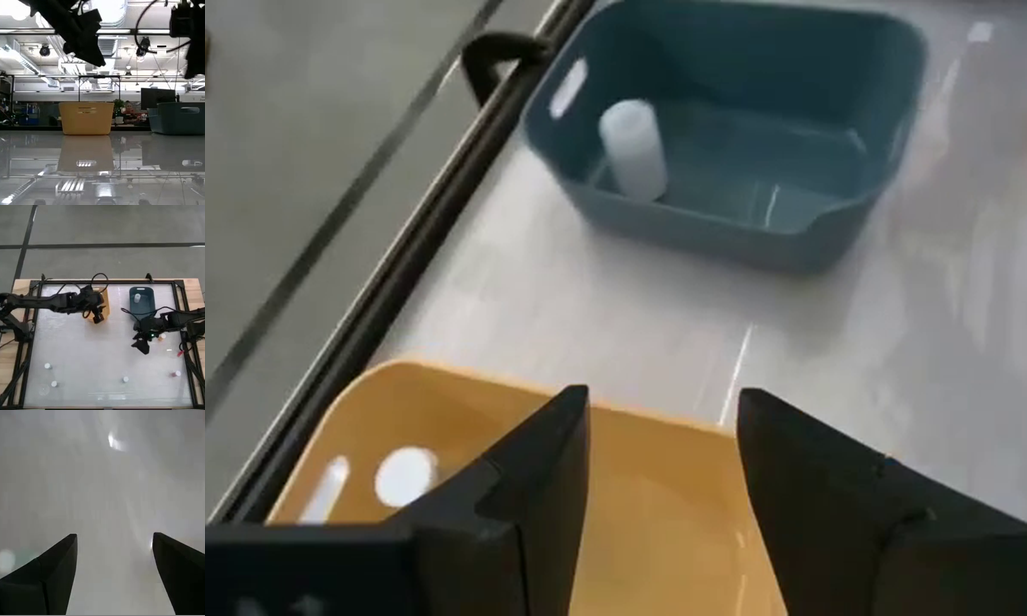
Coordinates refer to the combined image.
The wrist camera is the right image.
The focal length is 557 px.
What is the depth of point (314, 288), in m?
1.63
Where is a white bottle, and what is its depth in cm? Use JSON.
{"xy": [632, 147], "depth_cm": 33.5}
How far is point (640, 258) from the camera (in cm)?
35.7
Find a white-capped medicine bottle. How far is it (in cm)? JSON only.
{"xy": [406, 474], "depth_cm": 24.5}
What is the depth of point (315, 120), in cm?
204.1
